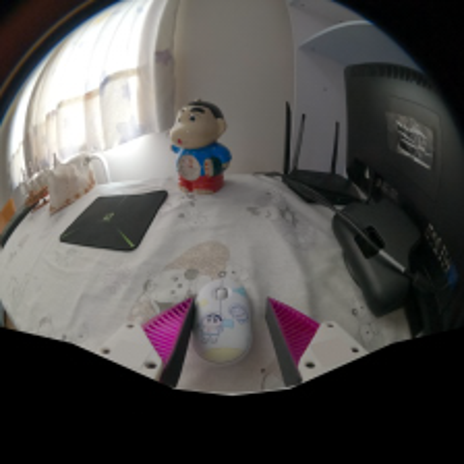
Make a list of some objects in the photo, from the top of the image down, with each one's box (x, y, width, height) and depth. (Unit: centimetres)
- cartoon boy figurine: [170, 99, 62, 94]; 37.6 cm
- white tablecloth: [0, 174, 410, 220]; 31.8 cm
- black mouse pad: [60, 191, 108, 60]; 32.9 cm

